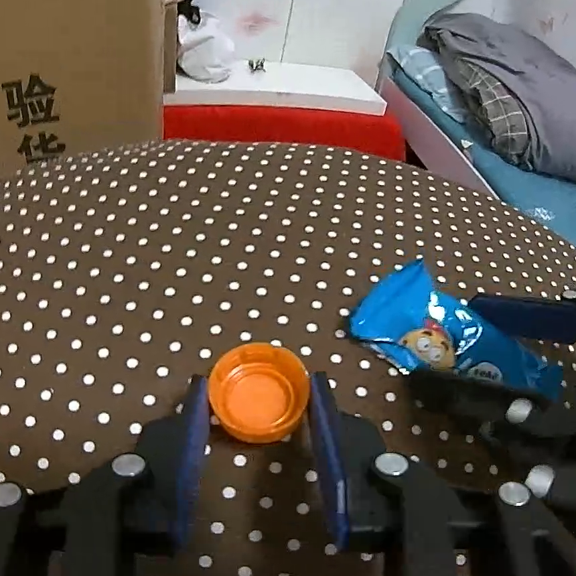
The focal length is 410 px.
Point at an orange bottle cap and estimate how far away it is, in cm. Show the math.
Location: (258, 402)
Opposite edges: (259, 342), (259, 444)
Size in the image = 444 − 342 = 102 px
True size ≈ 3.1 cm
Depth = focal length × true size / size in the image = 410 × 3.1 / 102 = 12.5 cm
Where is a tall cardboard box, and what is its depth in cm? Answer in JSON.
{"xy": [45, 63], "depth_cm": 56.1}
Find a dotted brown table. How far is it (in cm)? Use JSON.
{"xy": [92, 291], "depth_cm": 16.2}
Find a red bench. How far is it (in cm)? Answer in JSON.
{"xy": [280, 124], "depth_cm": 111.1}
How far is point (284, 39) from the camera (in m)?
1.24
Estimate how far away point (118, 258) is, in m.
0.18
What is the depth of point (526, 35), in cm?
112.5
